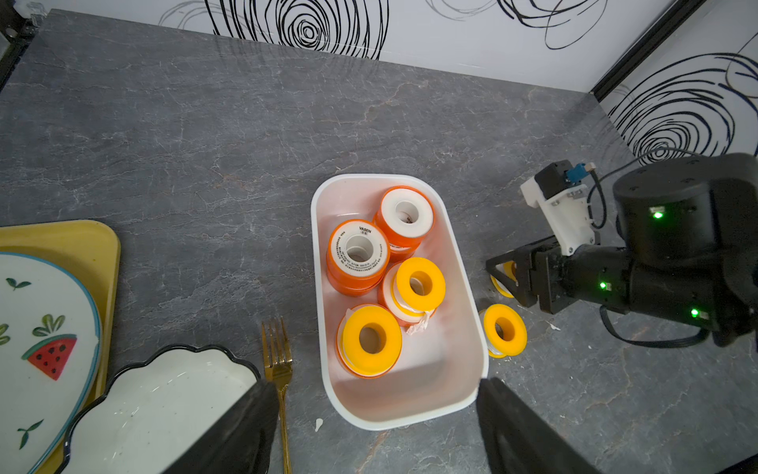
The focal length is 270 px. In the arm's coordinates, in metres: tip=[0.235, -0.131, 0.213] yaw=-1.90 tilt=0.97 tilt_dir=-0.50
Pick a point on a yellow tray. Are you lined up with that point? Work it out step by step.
Yellow tray: at (80, 245)
Where the gripper would land if lowered straight down: (333, 388)
Error right in the picture ≈ -0.264 m
Error up in the picture ≈ 0.122 m
Picture right, in the arm's axes = (cos(yaw), sin(yaw)) = (cos(-1.90), sin(-1.90)) = (-0.323, -0.946)
Picture up, in the arm's axes = (-sin(yaw), cos(yaw)) = (0.946, -0.323)
Move = error right · picture right + error up · picture up = -0.264 · (-0.323, -0.946) + 0.122 · (0.946, -0.323) = (0.201, 0.210) m
Goal = tip + move = (0.235, -0.131) + (0.201, 0.210) = (0.436, 0.079) m
Length of the move = √(0.201² + 0.210²) = 0.291 m
Lined up (within 0.02 m)? 0.291 ≥ 0.02, so no
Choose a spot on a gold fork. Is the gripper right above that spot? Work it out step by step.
Gold fork: at (277, 356)
Where the gripper would land if lowered straight down: (333, 388)
Error right in the picture ≈ -0.053 m
Error up in the picture ≈ 0.027 m
Picture right, in the arm's axes = (cos(yaw), sin(yaw)) = (cos(-1.90), sin(-1.90)) = (-0.323, -0.946)
Picture up, in the arm's axes = (-sin(yaw), cos(yaw)) = (0.946, -0.323)
Move = error right · picture right + error up · picture up = -0.053 · (-0.323, -0.946) + 0.027 · (0.946, -0.323) = (0.043, 0.041) m
Goal = tip + move = (0.235, -0.131) + (0.043, 0.041) = (0.278, -0.090) m
Length of the move = √(0.043² + 0.041²) = 0.059 m
Lined up (within 0.02 m)? 0.059 ≥ 0.02, so no
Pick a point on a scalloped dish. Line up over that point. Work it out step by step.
Scalloped dish: at (167, 397)
Where the gripper would land if lowered straight down: (333, 388)
Error right in the picture ≈ -0.140 m
Error up in the picture ≈ -0.007 m
Picture right, in the arm's axes = (cos(yaw), sin(yaw)) = (cos(-1.90), sin(-1.90)) = (-0.323, -0.946)
Picture up, in the arm's axes = (-sin(yaw), cos(yaw)) = (0.946, -0.323)
Move = error right · picture right + error up · picture up = -0.140 · (-0.323, -0.946) + (-0.007) · (0.946, -0.323) = (0.039, 0.135) m
Goal = tip + move = (0.235, -0.131) + (0.039, 0.135) = (0.274, 0.004) m
Length of the move = √(0.039² + 0.135²) = 0.141 m
Lined up to begin with (within 0.02 m)? 0.141 ≥ 0.02, so no
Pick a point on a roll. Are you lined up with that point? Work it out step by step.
Roll: at (506, 343)
Where the gripper would land if lowered straight down: (333, 388)
Error right in the picture ≈ 0.207 m
Error up in the picture ≈ 0.046 m
Picture right, in the arm's axes = (cos(yaw), sin(yaw)) = (cos(-1.90), sin(-1.90)) = (-0.323, -0.946)
Picture up, in the arm's axes = (-sin(yaw), cos(yaw)) = (0.946, -0.323)
Move = error right · picture right + error up · picture up = 0.207 · (-0.323, -0.946) + 0.046 · (0.946, -0.323) = (-0.023, -0.211) m
Goal = tip + move = (0.235, -0.131) + (-0.023, -0.211) = (0.212, -0.342) m
Length of the move = √((-0.023)² + (-0.211)²) = 0.212 m
Lined up (within 0.02 m)? 0.212 ≥ 0.02, so no
